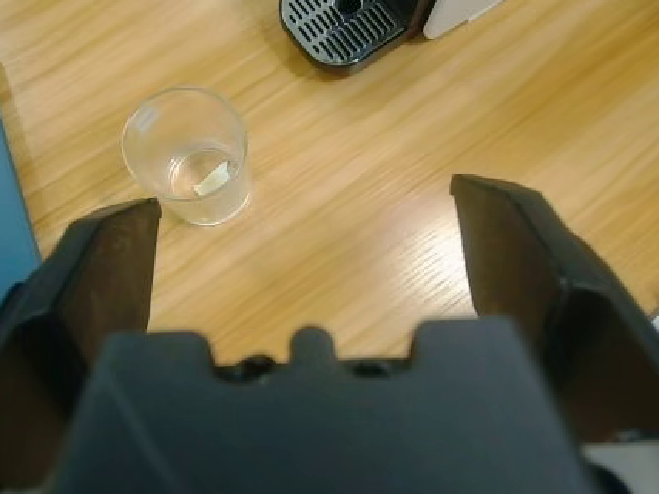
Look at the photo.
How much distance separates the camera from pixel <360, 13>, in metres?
0.349

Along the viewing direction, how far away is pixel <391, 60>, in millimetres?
372

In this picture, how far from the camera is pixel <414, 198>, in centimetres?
35.5

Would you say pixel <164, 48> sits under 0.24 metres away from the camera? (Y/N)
N.

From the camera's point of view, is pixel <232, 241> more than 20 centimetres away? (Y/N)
Y.

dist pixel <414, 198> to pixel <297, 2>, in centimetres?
17.5

